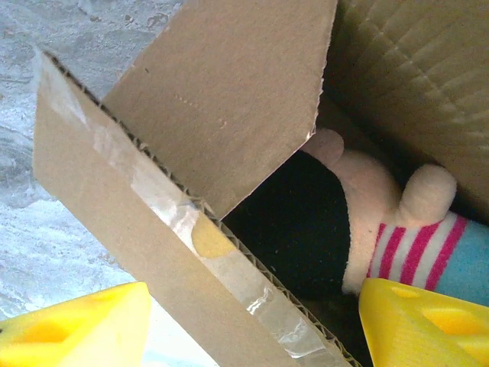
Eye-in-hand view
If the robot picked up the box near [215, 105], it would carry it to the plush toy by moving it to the right in the frame.
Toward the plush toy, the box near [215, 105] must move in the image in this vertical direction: down.
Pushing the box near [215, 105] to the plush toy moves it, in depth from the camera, farther
